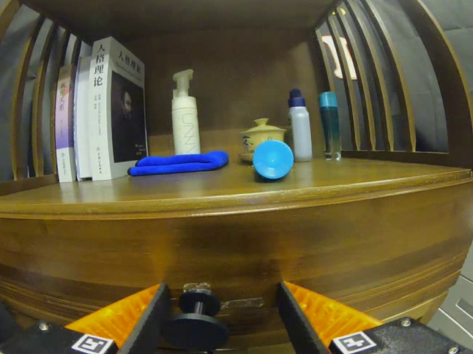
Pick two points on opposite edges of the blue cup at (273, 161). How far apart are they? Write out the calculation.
Real span ~ 3.2 cm
Edge pixels: (252, 161), (293, 161)
Apparent span = 293 - 252 = 41 px
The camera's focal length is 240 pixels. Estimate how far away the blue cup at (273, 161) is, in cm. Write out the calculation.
Depth = focal length * real span / apparent span = 240 * 3.2 / 41 = 18.7 cm
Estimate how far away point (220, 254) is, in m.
0.137
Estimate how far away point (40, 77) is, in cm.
26.6
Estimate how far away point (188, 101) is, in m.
0.380
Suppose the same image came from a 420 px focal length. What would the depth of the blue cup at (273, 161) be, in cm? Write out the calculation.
Depth = focal length * real span / apparent span = 420 * 3.2 / 41 = 32.8 cm
